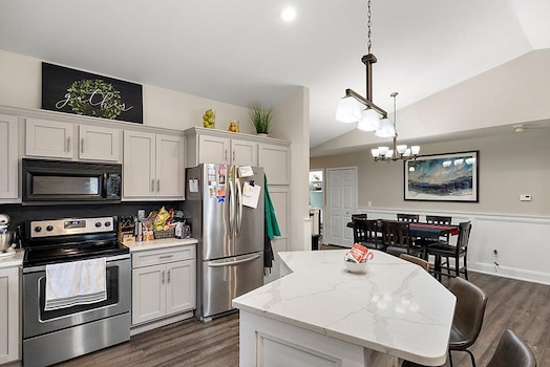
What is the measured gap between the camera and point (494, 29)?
3285 millimetres

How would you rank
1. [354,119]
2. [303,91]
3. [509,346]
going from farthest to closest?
[303,91]
[354,119]
[509,346]

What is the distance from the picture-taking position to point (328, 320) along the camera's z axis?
3.94 feet

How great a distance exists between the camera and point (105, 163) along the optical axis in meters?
3.08

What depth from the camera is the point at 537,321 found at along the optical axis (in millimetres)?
3016

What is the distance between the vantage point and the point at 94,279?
2.62m

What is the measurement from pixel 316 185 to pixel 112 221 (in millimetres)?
5688

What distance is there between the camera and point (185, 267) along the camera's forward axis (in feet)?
10.6

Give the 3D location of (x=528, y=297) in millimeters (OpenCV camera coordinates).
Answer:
(3366, 1512, 3710)

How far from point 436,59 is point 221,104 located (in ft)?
9.46

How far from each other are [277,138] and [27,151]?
273cm

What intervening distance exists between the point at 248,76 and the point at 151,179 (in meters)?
1.67

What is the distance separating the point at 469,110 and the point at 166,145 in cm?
429

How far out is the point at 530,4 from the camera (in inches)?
112

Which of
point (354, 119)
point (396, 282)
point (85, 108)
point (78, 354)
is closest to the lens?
point (396, 282)

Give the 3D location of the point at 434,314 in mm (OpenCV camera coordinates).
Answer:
(704, 578, 1258)

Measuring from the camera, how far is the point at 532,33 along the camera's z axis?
11.0 ft

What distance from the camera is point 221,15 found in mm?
2720

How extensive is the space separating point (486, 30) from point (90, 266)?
471 cm

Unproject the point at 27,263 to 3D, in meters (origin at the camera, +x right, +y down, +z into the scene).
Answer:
(-1.89, 0.62, 2.39)

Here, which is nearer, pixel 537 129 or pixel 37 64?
pixel 37 64

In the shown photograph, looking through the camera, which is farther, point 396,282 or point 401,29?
point 401,29

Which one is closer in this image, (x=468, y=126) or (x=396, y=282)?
(x=396, y=282)
